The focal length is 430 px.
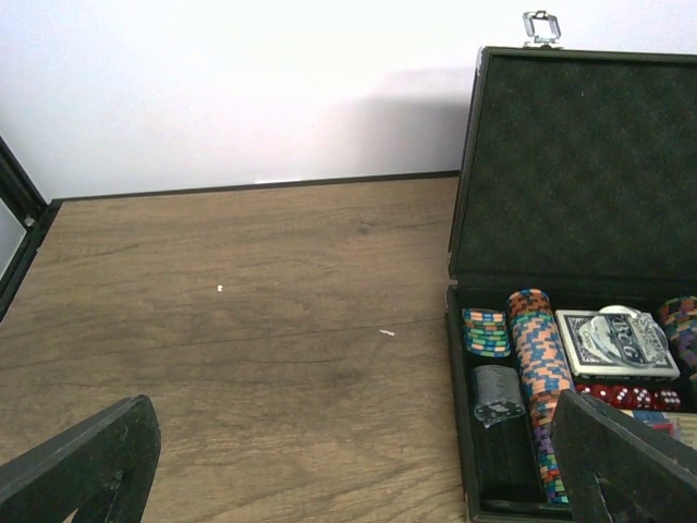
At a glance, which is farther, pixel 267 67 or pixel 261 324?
pixel 267 67

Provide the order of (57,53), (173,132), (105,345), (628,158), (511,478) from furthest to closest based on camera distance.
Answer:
(173,132) → (57,53) → (105,345) → (628,158) → (511,478)

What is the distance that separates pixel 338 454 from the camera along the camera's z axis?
1.120ft

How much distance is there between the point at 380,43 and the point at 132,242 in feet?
1.201

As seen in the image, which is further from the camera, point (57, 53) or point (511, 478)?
point (57, 53)

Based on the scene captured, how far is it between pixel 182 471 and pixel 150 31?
16.94 inches

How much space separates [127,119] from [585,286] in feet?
1.779

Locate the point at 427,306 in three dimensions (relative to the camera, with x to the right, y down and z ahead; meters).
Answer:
(0.077, 0.043, 0.439)

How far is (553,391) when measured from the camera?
13.01 inches

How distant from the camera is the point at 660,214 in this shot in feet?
1.259

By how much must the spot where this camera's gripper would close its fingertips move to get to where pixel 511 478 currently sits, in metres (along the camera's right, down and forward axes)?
(0.119, 0.127, 0.225)

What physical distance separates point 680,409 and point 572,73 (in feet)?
0.943

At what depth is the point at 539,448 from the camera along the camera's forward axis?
319 millimetres

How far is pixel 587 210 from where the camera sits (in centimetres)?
38.5

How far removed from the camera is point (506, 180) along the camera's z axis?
1.225 ft

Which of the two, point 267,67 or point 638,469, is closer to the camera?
point 638,469

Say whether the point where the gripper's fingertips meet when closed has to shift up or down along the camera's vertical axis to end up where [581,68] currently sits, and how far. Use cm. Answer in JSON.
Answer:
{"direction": "up", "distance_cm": 18.8}

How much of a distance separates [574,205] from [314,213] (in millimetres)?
290

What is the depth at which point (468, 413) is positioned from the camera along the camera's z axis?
34.3cm

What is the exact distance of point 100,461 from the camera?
0.244 feet

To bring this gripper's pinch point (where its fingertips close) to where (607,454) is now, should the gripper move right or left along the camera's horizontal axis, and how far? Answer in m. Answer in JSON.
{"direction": "right", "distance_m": 0.045}

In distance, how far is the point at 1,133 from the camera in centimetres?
50.6

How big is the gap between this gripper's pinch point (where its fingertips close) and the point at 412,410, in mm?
291

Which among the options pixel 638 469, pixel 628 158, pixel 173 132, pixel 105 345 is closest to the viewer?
pixel 638 469

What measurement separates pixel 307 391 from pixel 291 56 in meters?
0.362

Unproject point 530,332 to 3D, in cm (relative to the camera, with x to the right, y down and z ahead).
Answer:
(15.5, 5.9, 36.9)

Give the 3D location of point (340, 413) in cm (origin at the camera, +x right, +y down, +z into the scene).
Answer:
(-1.1, 12.7, 36.4)
